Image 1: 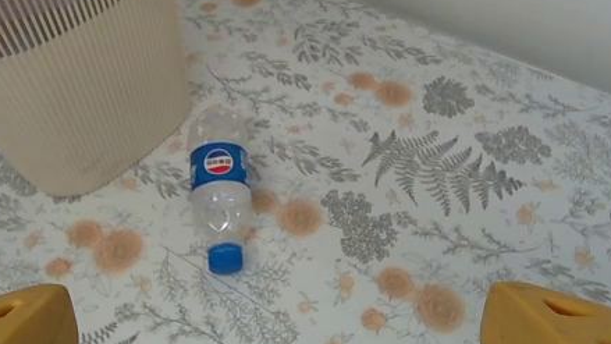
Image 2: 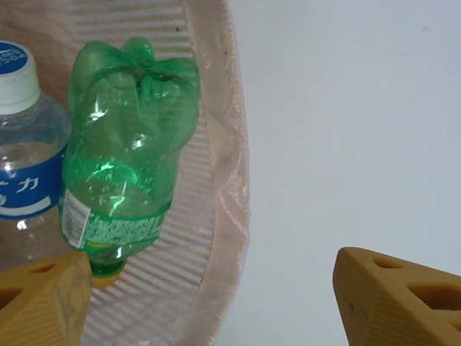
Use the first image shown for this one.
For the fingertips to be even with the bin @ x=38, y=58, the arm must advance 328 millimeters.
